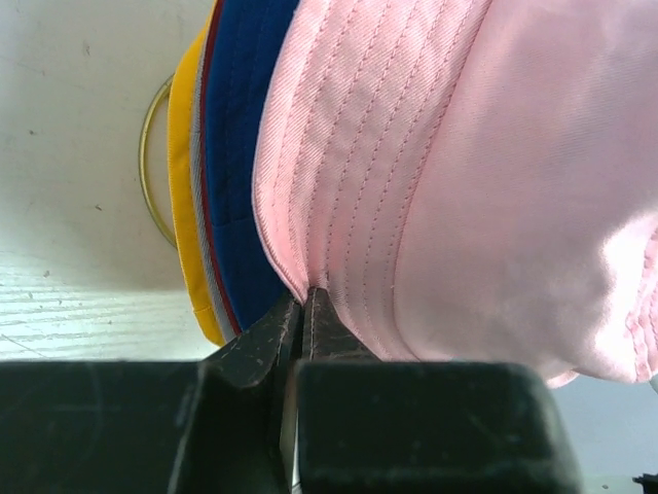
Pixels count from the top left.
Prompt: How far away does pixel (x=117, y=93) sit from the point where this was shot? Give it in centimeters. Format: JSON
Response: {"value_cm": 22.2}

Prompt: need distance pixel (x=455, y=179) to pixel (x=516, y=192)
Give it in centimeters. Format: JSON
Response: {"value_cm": 2.0}

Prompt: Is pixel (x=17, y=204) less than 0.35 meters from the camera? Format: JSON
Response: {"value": true}

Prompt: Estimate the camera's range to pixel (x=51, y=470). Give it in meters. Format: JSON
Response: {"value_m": 0.029}

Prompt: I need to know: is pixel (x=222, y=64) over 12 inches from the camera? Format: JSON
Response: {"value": false}

